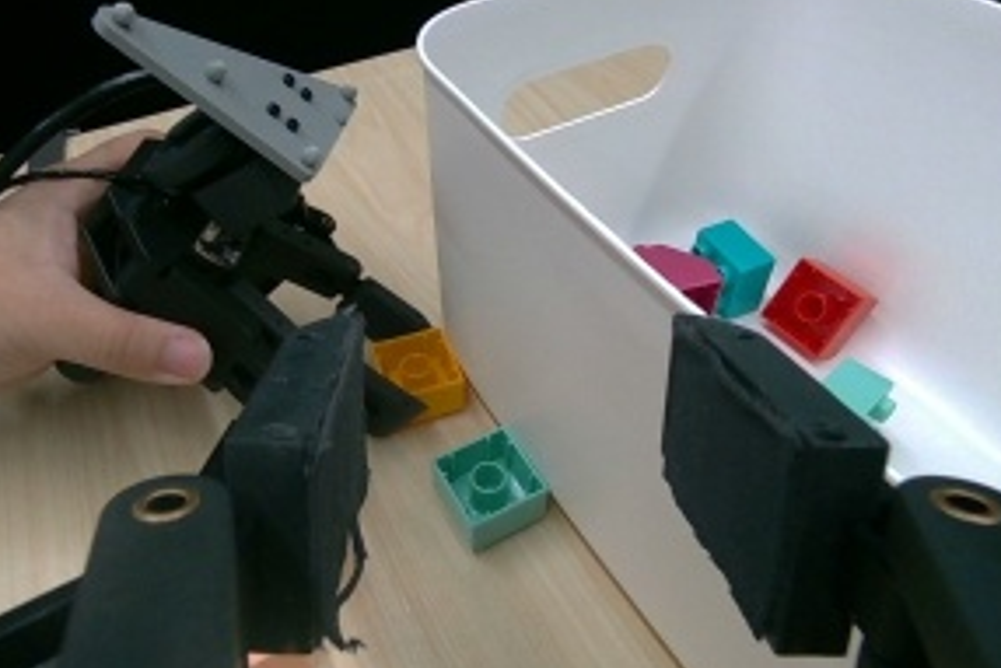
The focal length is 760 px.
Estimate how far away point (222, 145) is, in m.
0.231
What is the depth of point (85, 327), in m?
0.242
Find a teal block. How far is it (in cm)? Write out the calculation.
Pixel: (491, 480)
Endpoints: (471, 445), (513, 530)
Apparent size = sqrt((513 - 471)^2 + (530 - 445)^2) = 95 px
True size: about 3.5 cm
Distance = focal length * true size / apparent size = 760 * 3.5 / 95 = 28.0 cm
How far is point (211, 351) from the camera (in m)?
0.254
